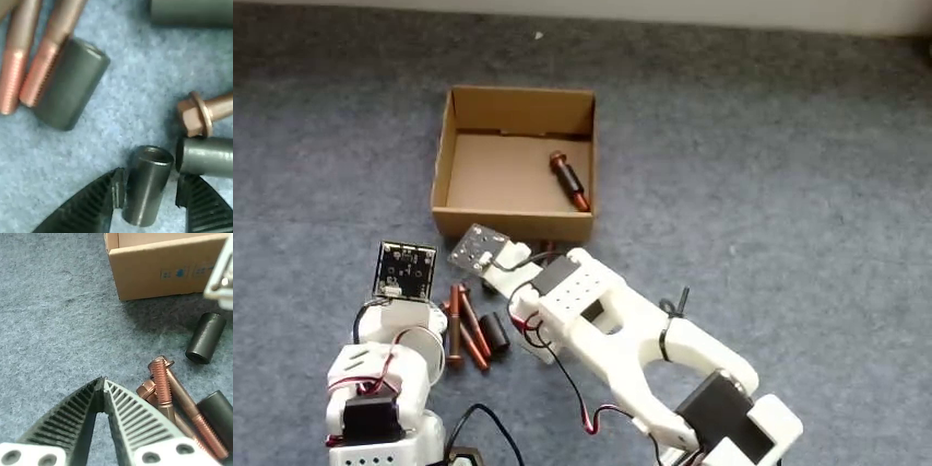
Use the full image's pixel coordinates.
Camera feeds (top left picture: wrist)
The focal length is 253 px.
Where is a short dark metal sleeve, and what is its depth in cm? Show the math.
Pixel: (148, 186)
Edge pixels: (132, 224), (157, 147)
Apparent span = √((157 - 132)² + (224 - 147)²) = 81 px
Physical span ≈ 3.7 cm
Depth = focal length · physical span / apparent span = 253 · 3.7 / 81 = 11.6 cm
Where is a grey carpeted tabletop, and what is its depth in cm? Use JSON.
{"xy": [126, 121], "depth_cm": 11.6}
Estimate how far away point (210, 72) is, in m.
0.109
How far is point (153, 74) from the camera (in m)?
0.109
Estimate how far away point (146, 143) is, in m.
0.120
